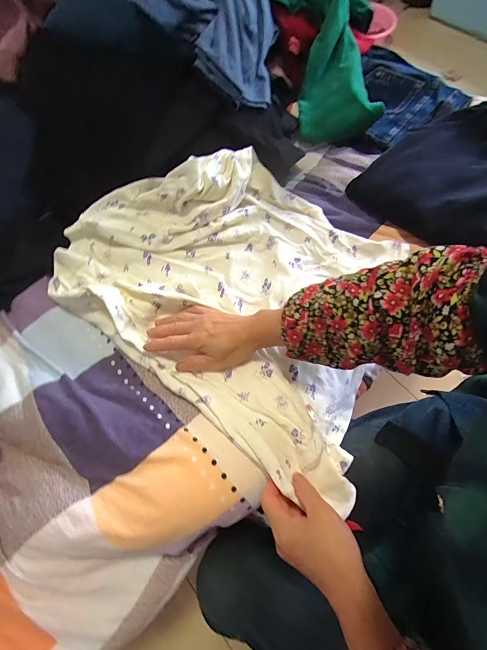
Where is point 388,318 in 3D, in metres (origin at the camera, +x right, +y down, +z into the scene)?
(0.134, -0.006, 0.298)

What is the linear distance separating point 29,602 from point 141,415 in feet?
0.769

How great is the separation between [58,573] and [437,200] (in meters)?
0.731

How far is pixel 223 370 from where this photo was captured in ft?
1.404

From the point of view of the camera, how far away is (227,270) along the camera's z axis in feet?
1.632

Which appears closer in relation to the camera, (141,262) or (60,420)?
(60,420)

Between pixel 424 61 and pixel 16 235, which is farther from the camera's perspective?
pixel 424 61

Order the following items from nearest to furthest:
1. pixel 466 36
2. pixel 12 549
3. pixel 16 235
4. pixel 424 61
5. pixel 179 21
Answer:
pixel 12 549 → pixel 179 21 → pixel 16 235 → pixel 466 36 → pixel 424 61

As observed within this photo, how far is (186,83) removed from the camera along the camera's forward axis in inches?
19.25

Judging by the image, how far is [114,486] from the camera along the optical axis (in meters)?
0.376

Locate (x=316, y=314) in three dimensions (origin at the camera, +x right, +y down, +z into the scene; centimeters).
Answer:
(7.8, -1.1, 34.3)

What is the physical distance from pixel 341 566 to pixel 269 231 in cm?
42.0

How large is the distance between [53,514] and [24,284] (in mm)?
348

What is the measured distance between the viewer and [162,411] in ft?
1.341

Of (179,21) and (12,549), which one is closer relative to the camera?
(12,549)

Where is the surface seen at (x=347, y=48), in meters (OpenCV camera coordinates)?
(0.192, -0.511, 0.595)

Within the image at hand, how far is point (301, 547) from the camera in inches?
11.79

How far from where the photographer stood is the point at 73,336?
1.589 ft

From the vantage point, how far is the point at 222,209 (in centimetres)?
51.0

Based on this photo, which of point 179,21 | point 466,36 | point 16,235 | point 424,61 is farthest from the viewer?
point 424,61

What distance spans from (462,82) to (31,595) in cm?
214.1

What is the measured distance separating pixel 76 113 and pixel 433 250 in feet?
1.798

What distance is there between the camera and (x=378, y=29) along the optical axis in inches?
56.65
